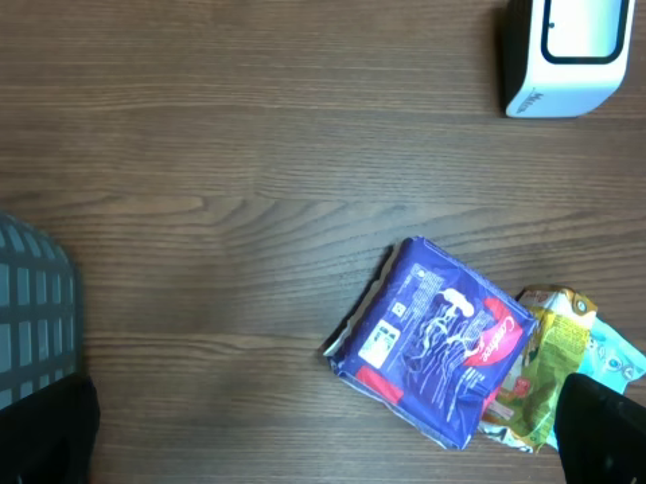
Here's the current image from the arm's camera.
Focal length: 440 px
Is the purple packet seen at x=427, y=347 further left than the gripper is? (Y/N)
N
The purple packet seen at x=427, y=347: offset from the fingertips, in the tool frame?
8.3 centimeters right, then 15.0 centimeters down, then 19.9 centimeters forward
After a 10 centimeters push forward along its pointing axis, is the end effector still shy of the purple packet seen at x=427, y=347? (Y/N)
Y
